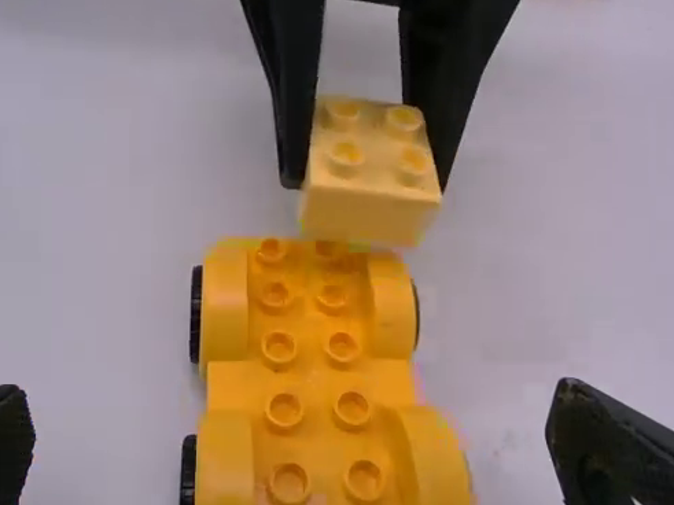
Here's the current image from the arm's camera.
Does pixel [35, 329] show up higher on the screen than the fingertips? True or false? true
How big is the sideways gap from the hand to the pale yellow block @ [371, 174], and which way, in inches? right 0.8 in
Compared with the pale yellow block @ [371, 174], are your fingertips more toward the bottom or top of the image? bottom
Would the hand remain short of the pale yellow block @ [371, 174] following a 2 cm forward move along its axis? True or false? true
